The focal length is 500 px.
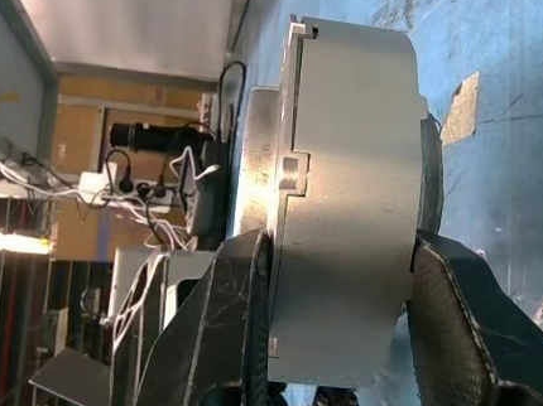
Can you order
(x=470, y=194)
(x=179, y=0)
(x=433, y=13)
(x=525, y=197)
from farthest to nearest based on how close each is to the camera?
(x=179, y=0) → (x=433, y=13) → (x=470, y=194) → (x=525, y=197)

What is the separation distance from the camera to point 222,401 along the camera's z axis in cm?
6.1

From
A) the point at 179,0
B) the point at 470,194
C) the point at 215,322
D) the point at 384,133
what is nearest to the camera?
the point at 215,322

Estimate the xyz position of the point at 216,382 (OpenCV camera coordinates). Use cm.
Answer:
(-0.7, 2.2, 6.1)

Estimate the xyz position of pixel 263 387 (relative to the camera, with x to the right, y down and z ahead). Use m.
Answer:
(-0.001, 0.028, 0.075)

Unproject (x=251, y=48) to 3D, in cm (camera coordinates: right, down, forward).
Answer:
(-3.0, -24.2, 77.8)

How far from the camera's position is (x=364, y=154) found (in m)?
0.089

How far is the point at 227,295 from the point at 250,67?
0.740 m

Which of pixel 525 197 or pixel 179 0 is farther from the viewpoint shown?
pixel 179 0

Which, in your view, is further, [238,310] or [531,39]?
[531,39]

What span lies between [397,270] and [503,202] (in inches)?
3.45

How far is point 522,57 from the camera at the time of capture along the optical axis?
0.158 metres

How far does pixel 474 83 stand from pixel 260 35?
57.0cm

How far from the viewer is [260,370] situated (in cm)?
7.3

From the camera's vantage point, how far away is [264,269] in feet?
0.279

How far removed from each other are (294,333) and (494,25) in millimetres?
139

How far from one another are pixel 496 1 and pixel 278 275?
143mm

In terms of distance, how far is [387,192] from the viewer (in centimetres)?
8.7

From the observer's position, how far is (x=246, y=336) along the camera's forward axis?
0.220 ft

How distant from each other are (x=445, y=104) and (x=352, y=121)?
0.126 m

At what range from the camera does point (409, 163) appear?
8.8cm

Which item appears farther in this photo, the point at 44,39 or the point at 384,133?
the point at 44,39

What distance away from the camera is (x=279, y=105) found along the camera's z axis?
0.104m
